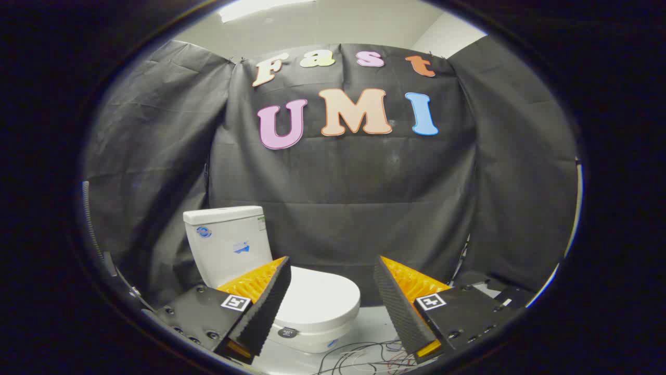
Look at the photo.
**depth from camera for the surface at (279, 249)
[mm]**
851 millimeters.

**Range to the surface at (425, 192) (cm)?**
79.1 centimeters.

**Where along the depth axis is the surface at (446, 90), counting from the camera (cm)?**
67.7 centimeters.

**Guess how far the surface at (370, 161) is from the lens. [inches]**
30.4 inches.

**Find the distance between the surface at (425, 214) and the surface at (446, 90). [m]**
0.867 meters.

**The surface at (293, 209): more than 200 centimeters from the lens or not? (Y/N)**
N.

